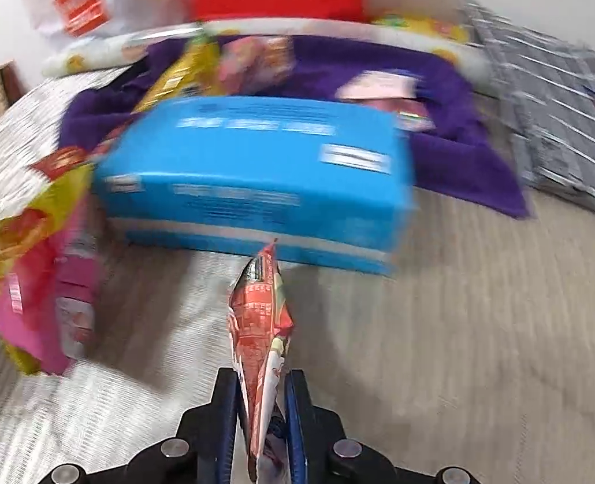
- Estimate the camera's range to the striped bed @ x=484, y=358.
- 6.2 in.
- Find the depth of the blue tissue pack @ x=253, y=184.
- 6.1 in.
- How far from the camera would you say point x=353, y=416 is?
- 5.5 in.
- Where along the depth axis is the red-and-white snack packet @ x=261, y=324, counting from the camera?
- 4.6 in.
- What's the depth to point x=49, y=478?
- 2.0 in.
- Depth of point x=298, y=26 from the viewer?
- 14.2 in.
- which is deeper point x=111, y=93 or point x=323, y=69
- Point x=323, y=69.
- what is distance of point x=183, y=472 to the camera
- 2.5 in.
